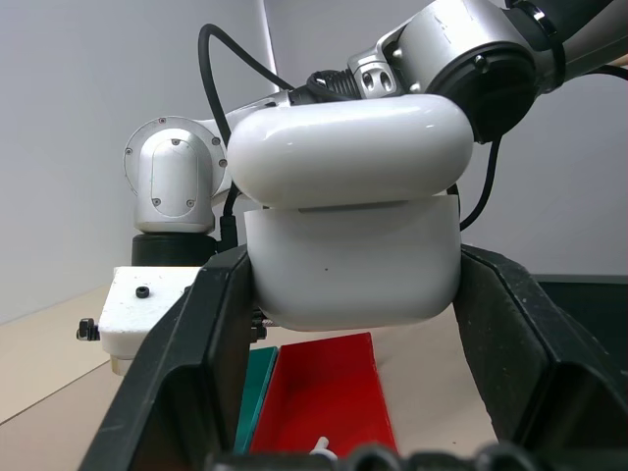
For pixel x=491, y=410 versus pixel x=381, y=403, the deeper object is pixel x=381, y=403.
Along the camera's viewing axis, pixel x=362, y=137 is 7cm out.
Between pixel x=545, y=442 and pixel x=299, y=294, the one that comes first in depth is pixel x=545, y=442.
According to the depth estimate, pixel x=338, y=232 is 9cm from the camera.
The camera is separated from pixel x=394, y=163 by 7cm.
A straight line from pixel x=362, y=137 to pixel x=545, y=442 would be 6cm long.
